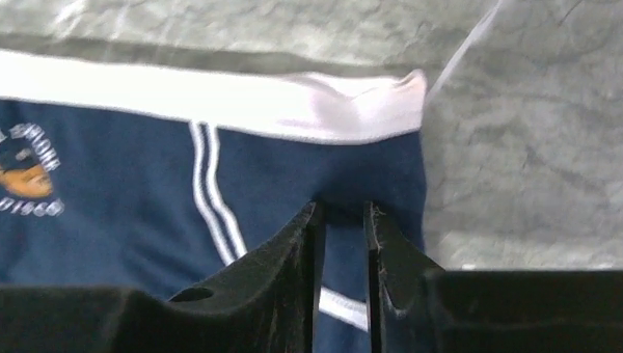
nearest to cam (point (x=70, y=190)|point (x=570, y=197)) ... Point (x=570, y=197)
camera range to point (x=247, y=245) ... 17 cm
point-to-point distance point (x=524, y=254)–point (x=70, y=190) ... 17 cm
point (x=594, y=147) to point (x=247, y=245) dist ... 12 cm
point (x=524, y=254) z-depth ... 15 cm
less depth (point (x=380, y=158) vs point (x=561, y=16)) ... Point (x=561, y=16)
